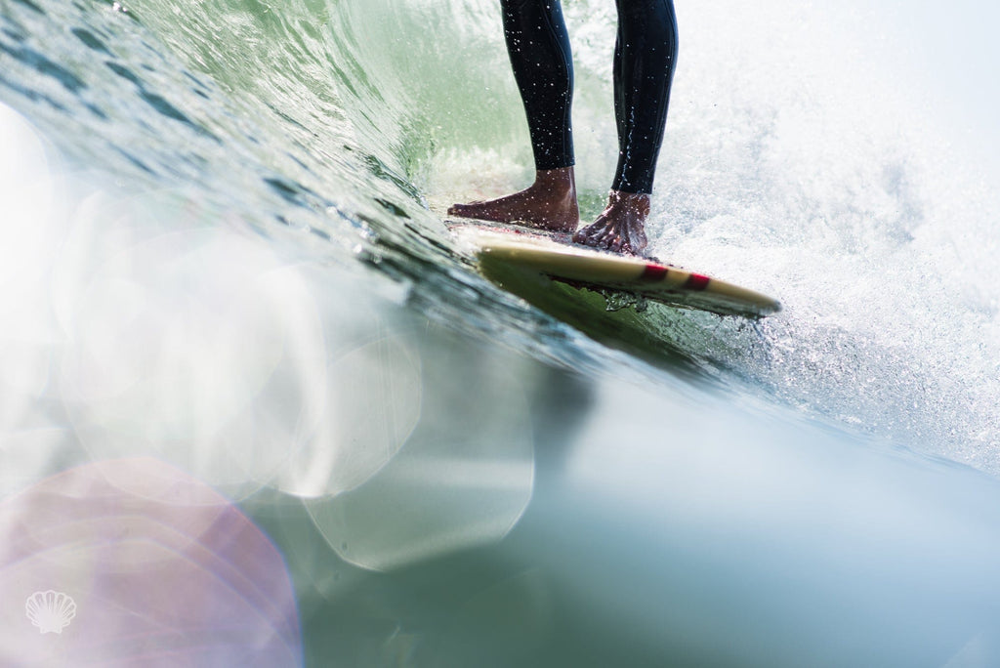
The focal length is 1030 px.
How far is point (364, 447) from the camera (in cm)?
123.7
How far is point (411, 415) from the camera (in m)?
1.274
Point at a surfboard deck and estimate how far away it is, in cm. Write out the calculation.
Position in the image: (608, 268)
Edges: (452, 232), (779, 310)
Size in pixels = √((779 − 452)² + (310 − 232)²) = 336 px
Physical size ≈ 62.0 cm
Depth = focal length × physical size / size in pixels = 1030 × 62.0 / 336 = 190.1 cm
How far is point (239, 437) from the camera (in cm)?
120.8
